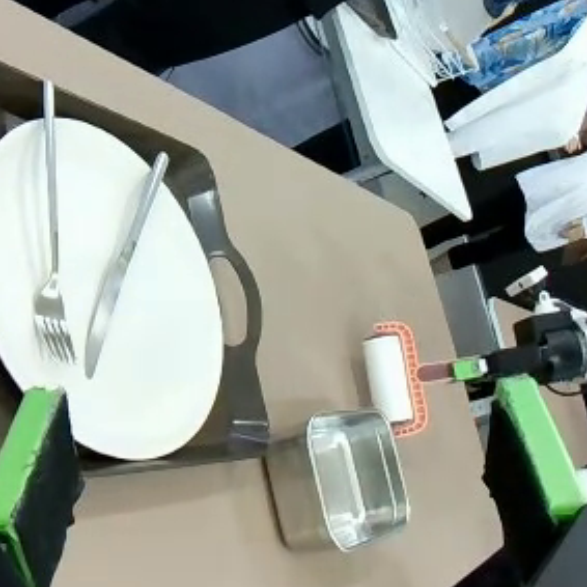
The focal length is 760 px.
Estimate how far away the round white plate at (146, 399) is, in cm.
53.3
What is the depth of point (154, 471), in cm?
52.0
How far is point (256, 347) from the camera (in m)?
0.67
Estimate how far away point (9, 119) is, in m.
0.52
